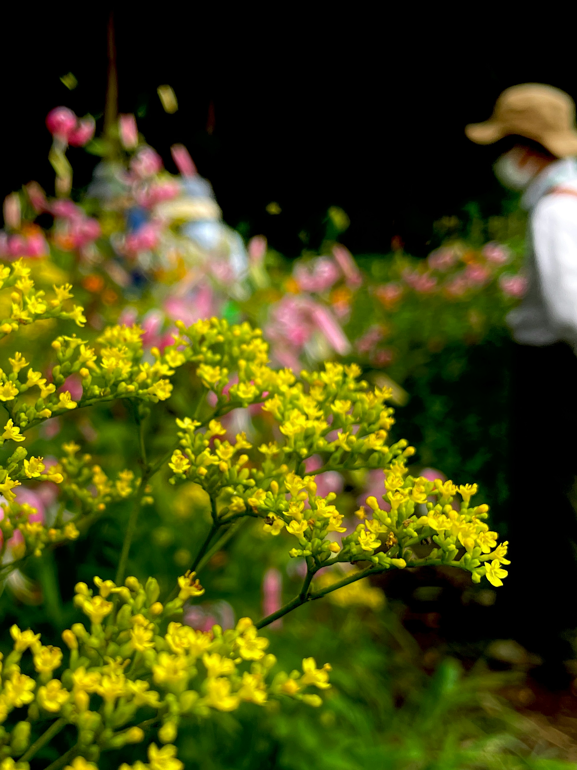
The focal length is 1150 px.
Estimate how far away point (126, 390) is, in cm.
139.3
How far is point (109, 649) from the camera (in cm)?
127.1
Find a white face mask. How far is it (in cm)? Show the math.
Pixel: (515, 169)
Endpoints: (493, 166), (538, 172)
Size in the image = √((538 − 493)² + (172 − 166)²) = 45 px
True size ≈ 11.0 cm
Depth = focal length × true size ÷ size in the image = 1150 × 11.0 ÷ 45 = 281.1 cm
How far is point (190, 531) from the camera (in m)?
2.364
